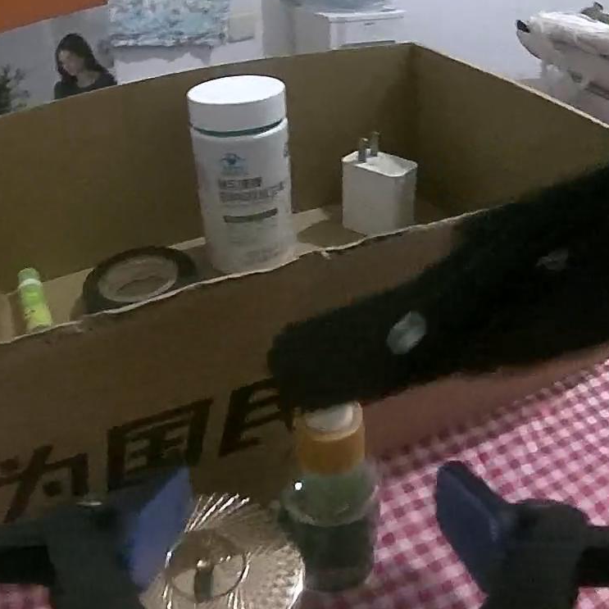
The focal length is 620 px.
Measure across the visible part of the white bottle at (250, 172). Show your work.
Real size ≈ 5.0 cm
Edge pixels: (197, 177), (290, 169)
Apparent size = sqrt((290 - 197)^2 + (177 - 169)^2) = 93 px
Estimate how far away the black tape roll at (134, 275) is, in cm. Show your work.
Real size ≈ 6.5 cm
Edge pixels: (82, 291), (191, 260)
Apparent size = sqrt((191 - 82)^2 + (291 - 260)^2) = 113 px
Distance = focal length * real size / apparent size = 620 * 6.5 / 113 = 35.7 cm
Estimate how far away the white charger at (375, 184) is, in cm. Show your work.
Real size ≈ 4.5 cm
Edge pixels: (343, 184), (415, 184)
Apparent size = 415 - 343 = 72 px
Distance = focal length * real size / apparent size = 620 * 4.5 / 72 = 38.8 cm
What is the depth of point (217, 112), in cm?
29.1
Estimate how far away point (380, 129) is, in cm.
39.9
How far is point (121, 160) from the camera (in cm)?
34.1
